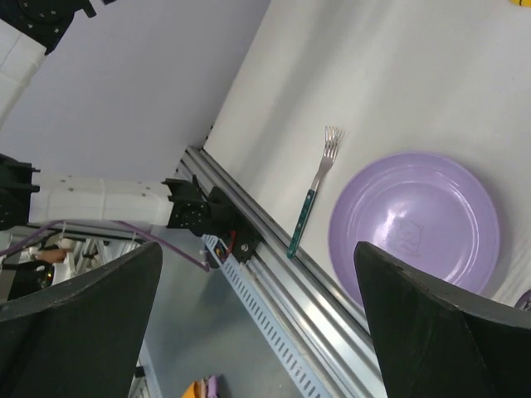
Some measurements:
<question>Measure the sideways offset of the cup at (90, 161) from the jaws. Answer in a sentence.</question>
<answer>I don't see the cup anywhere in the frame.</answer>
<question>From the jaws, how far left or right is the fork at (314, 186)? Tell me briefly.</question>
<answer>Something like 8.1cm right.</answer>
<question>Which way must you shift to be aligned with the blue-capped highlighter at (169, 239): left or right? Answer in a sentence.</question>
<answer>I can't answer that: there isn't a blue-capped highlighter in the photo.</answer>
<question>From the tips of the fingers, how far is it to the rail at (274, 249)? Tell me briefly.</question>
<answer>Looks like 40.9cm.</answer>
